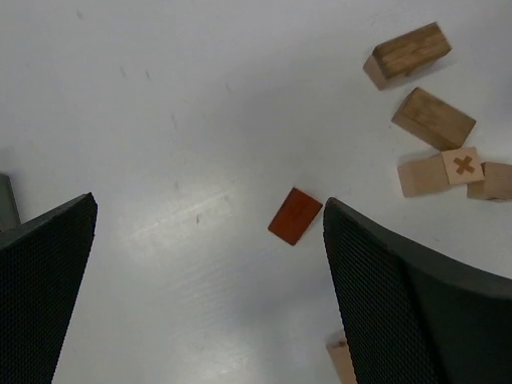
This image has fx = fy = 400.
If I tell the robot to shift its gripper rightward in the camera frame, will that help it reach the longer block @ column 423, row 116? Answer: yes
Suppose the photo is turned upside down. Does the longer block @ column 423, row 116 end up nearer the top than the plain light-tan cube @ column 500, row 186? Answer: no
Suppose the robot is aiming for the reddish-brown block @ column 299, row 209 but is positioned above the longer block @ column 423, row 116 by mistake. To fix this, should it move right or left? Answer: left
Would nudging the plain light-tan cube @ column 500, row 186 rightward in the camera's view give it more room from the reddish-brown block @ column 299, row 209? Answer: yes
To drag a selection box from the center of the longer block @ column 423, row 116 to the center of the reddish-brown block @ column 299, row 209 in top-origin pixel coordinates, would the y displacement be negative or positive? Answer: positive
